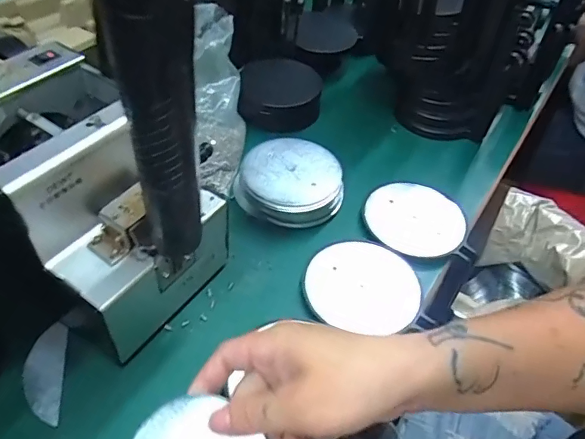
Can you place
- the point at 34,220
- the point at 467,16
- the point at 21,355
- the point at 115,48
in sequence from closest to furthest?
the point at 115,48 → the point at 34,220 → the point at 21,355 → the point at 467,16

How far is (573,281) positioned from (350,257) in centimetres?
40.9

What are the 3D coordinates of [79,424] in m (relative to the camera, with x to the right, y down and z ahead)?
(-0.145, 0.140, 0.317)

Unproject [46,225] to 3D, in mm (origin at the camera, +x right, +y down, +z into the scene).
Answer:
(-164, 4, 309)

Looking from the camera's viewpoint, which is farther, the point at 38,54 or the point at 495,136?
the point at 495,136

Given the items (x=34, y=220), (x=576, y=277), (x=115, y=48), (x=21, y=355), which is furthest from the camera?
(x=576, y=277)

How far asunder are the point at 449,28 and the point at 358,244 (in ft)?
0.907

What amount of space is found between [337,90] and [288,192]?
0.729 feet

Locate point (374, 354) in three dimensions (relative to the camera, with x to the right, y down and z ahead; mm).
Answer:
(46, 76, 269)

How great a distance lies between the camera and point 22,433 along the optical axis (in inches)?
12.11

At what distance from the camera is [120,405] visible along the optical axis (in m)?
0.328

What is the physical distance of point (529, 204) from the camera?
0.698 m

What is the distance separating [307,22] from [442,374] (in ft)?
1.657

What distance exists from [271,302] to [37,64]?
0.255 metres

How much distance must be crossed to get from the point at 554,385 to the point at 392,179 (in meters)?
0.257

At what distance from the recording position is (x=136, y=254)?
1.038 feet

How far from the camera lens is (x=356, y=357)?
0.266 m

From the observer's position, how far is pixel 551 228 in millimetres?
680

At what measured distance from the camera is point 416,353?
0.269 meters

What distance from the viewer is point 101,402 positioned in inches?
12.90

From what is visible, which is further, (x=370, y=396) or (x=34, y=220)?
(x=34, y=220)

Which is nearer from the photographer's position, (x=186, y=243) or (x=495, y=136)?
(x=186, y=243)

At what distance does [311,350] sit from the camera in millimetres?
266
